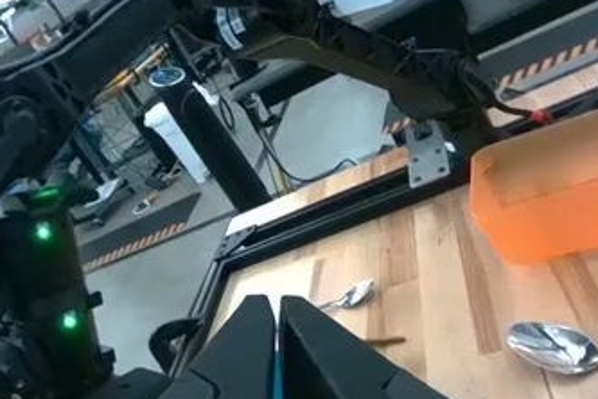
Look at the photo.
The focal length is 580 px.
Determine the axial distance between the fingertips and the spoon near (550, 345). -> 10.5 inches.
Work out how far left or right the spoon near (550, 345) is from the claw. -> Right by 8.9 inches.
